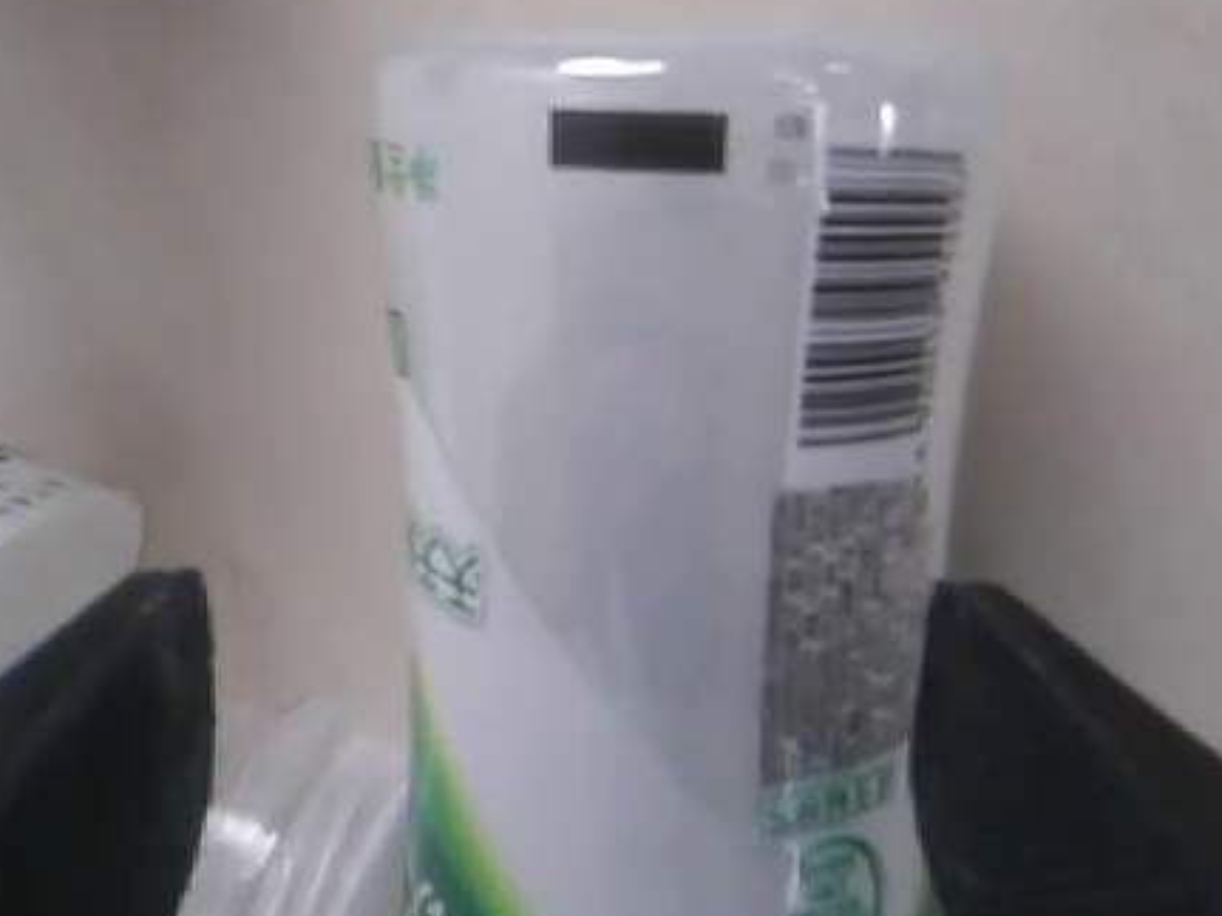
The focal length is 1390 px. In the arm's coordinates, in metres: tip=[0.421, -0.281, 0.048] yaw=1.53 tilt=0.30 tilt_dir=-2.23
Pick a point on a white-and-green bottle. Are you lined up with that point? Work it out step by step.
White-and-green bottle: at (670, 543)
Where the gripper would land: (596, 655)
Error right in the image ≈ 0.007 m
Error up in the image ≈ 0.010 m
Image right, in the arm's axes = (cos(yaw), sin(yaw)) = (cos(1.53), sin(1.53)) = (0.041, 0.999)
Image up, in the arm's axes = (-sin(yaw), cos(yaw)) = (-0.999, 0.041)
Move = error right × image right + error up × image up = 0.007 × (0.041, 0.999) + 0.010 × (-0.999, 0.041) = (-0.010, 0.007) m
Goal = tip + move = (0.421, -0.281) + (-0.010, 0.007) = (0.411, -0.274) m
Distance to move = √((-0.010)² + 0.007²) = 0.012 m
Lined up (within 0.02 m)? 0.012 < 0.02, so yes
